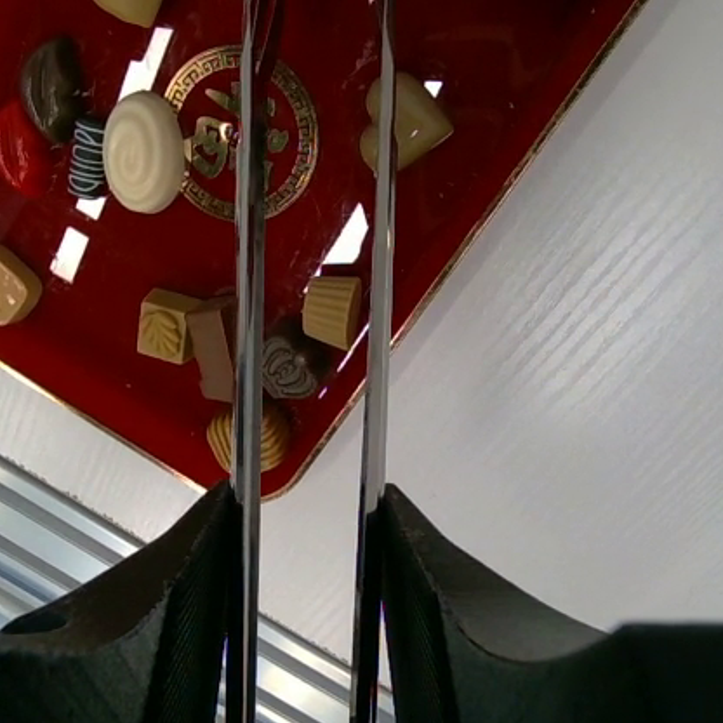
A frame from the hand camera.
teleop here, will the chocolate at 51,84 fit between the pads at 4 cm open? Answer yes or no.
yes
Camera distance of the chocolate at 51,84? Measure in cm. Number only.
21.8
